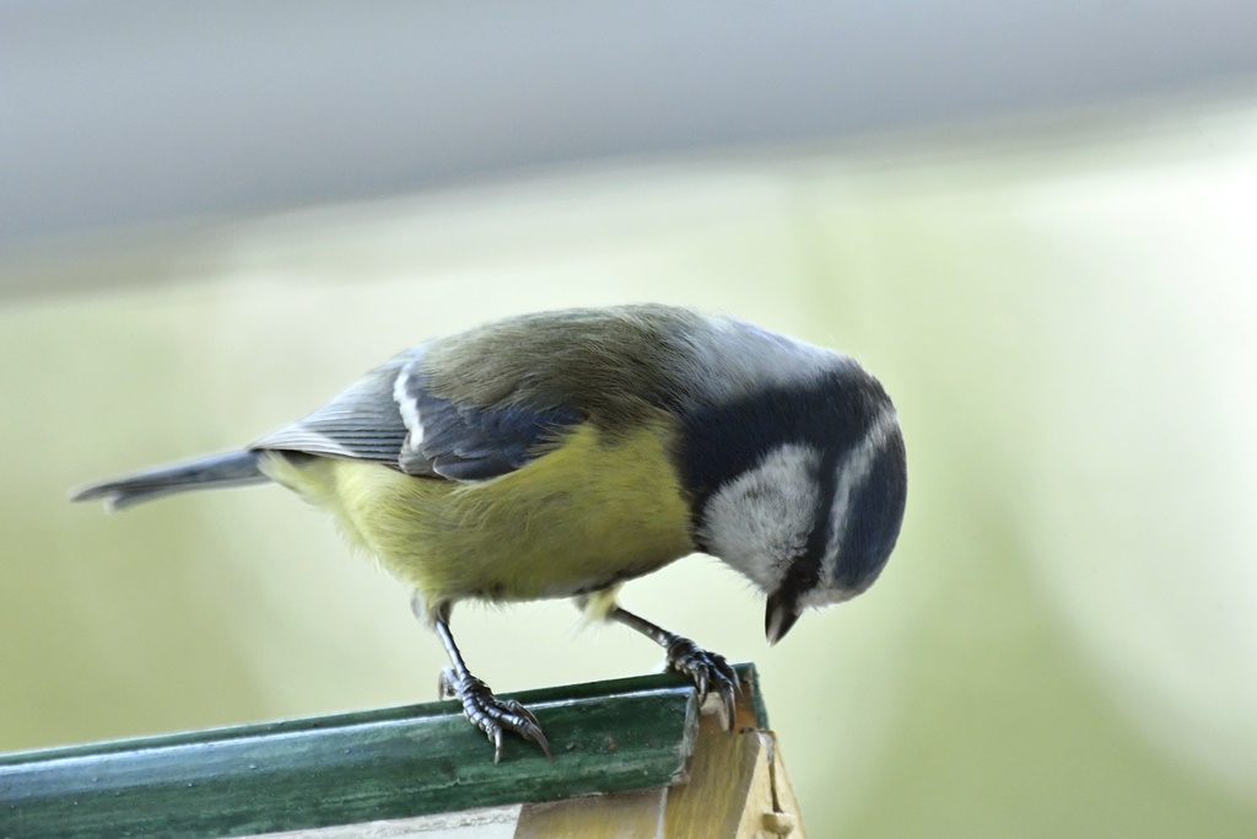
Q: If you measured the bird with a tape, what would you get along its longest side (inches)? Round it.
A: 4 inches
Q: Guess how far the bird is from the lens. In inches, please. Round it.
A: 9 inches
